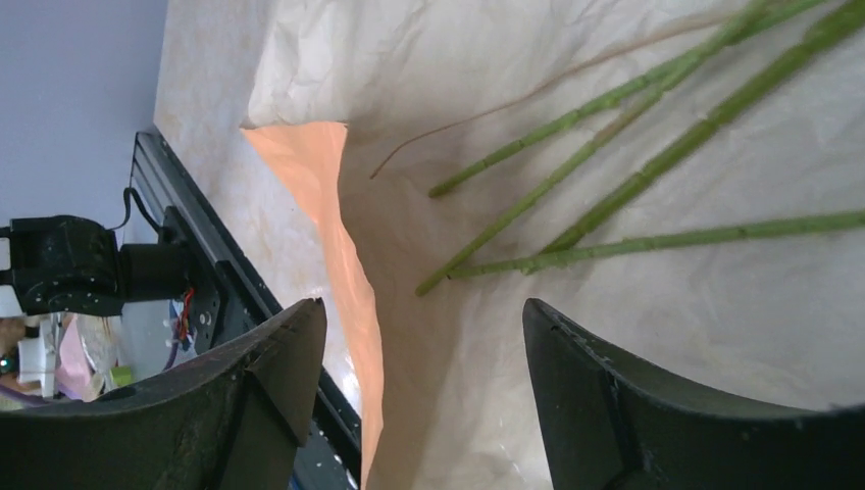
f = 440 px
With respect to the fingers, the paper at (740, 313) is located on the right.
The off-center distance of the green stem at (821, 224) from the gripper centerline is 0.116 m to the right.
